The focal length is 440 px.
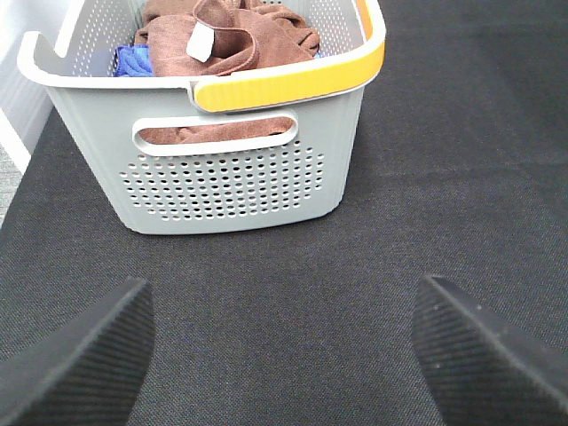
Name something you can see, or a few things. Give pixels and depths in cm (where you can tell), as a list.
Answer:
- grey perforated basket [231,177]: 36.3 cm
- blue cloth [136,61]: 49.2 cm
- small white tag [200,41]: 45.0 cm
- reddish-brown towel [258,41]

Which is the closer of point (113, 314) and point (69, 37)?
point (113, 314)

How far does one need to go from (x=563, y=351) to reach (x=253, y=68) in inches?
14.39

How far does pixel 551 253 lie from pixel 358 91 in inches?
9.72

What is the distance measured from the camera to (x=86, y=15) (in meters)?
0.434

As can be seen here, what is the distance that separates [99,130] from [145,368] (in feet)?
0.797

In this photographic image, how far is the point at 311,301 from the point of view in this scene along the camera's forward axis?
0.381 m

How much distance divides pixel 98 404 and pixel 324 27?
50.6 cm

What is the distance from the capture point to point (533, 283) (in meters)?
0.388

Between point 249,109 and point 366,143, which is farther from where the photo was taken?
point 366,143

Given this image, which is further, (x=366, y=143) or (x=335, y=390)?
(x=366, y=143)

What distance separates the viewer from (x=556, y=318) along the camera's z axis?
0.367 m

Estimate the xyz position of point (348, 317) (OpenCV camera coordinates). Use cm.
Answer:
(5.6, 10.5, 37.1)

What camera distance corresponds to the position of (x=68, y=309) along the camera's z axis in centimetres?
38.1

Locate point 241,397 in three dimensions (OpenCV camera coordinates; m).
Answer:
(-0.031, 0.153, 0.331)

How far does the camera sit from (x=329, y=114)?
0.329 metres

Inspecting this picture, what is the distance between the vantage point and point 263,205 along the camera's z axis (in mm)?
397

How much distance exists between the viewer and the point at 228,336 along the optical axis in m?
0.362
